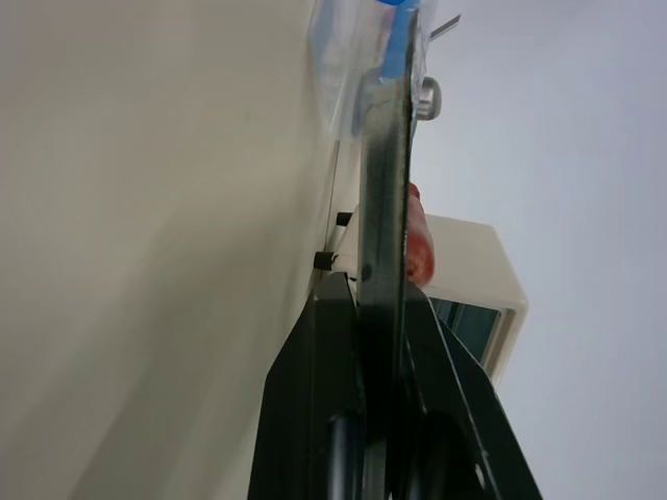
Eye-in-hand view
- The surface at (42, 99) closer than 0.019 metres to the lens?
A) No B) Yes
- A
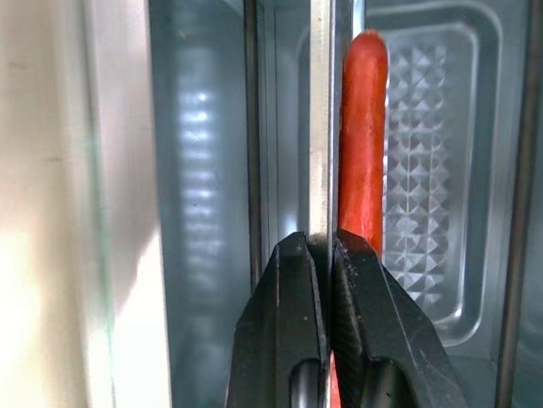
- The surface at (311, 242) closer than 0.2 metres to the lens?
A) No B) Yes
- B
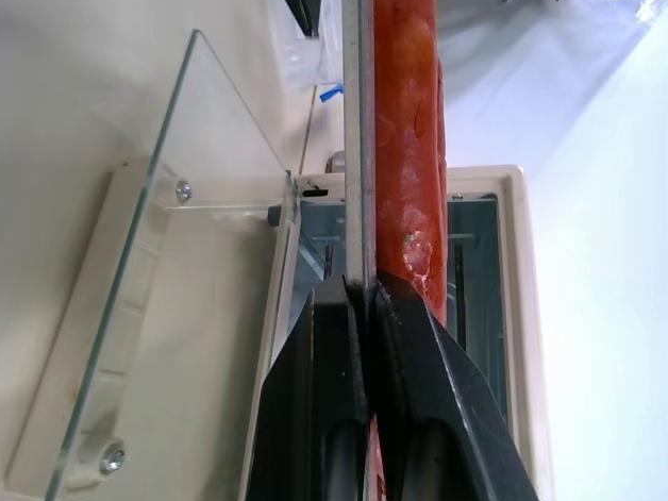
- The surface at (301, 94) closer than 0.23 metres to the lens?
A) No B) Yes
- A
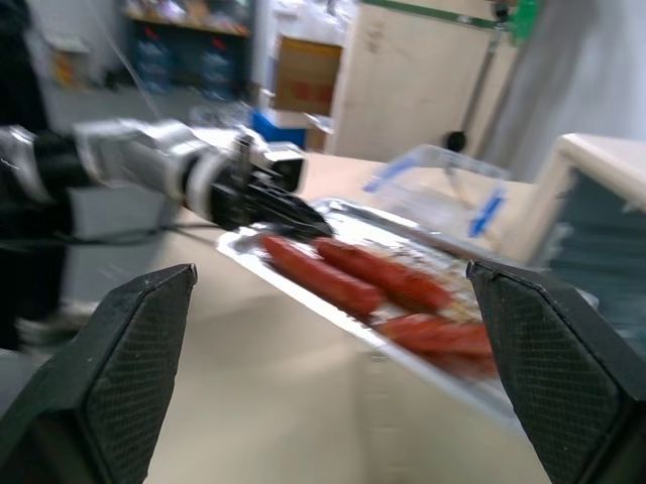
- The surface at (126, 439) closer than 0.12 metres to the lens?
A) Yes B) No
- A
